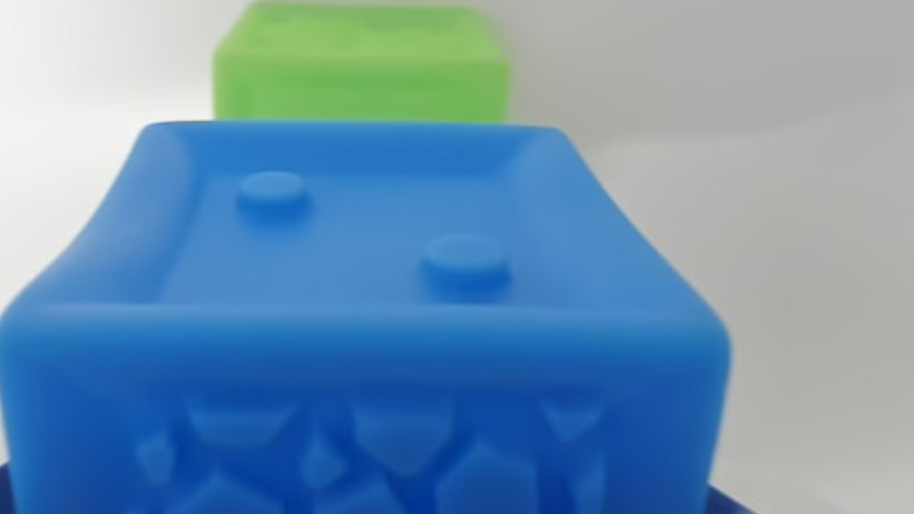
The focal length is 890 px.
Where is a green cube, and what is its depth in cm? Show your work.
Position in the image: (292, 60)
Endpoints: (214, 60), (507, 63)
Size in the image = √((507 − 214)² + (63 − 60)²) = 293 px
Actual size ≈ 5.4 cm
Distance = focal length × actual size / size in the image = 890 × 5.4 / 293 = 16.4 cm
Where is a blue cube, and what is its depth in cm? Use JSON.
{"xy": [381, 365], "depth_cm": 7.1}
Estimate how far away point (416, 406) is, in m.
0.072
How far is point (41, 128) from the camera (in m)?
0.221
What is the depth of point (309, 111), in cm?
16.5
